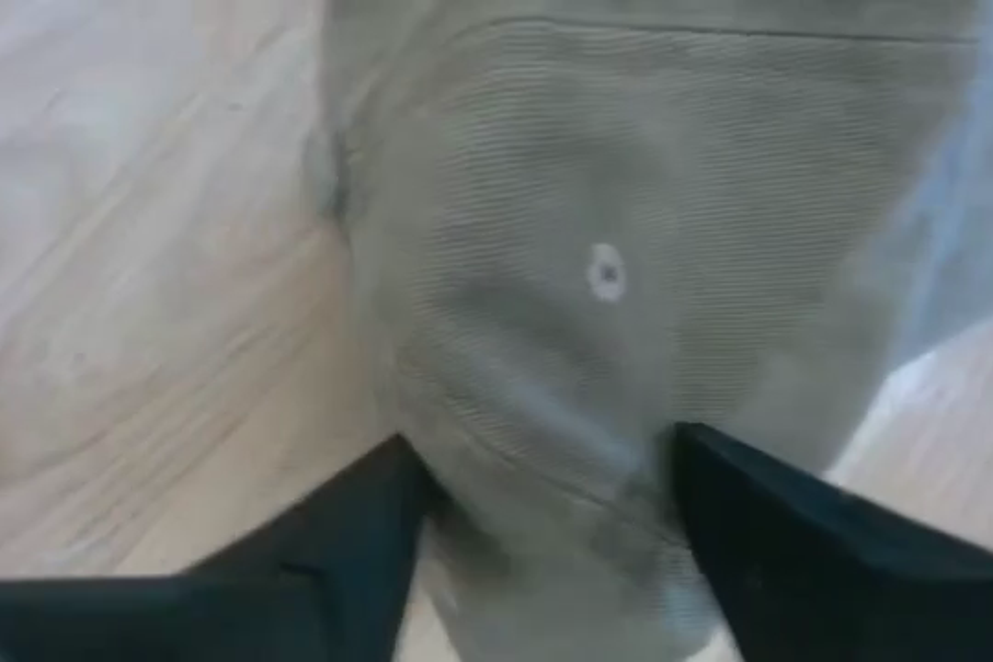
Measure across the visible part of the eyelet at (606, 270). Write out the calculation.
Physical span ≈ 1.0 cm
Endpoints: (606, 245), (606, 302)
Apparent span = 302 - 245 = 57 px
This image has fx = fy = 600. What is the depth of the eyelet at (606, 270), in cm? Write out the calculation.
Depth = focal length · physical span / apparent span = 600 · 1.0 / 57 = 10.5 cm
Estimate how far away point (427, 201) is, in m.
0.100
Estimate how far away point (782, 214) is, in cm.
11.7
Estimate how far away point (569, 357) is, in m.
0.103
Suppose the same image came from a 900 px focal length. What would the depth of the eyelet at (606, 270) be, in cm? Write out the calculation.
Depth = focal length · physical span / apparent span = 900 · 1.0 / 57 = 15.8 cm
